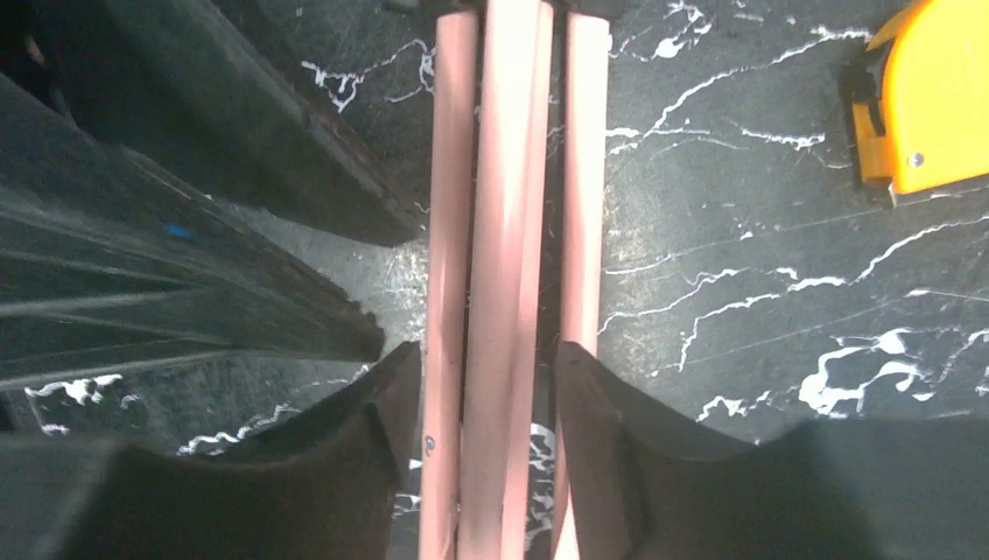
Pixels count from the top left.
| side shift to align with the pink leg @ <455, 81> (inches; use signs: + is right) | -0.4 |
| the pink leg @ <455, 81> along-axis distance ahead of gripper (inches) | 2.5 |
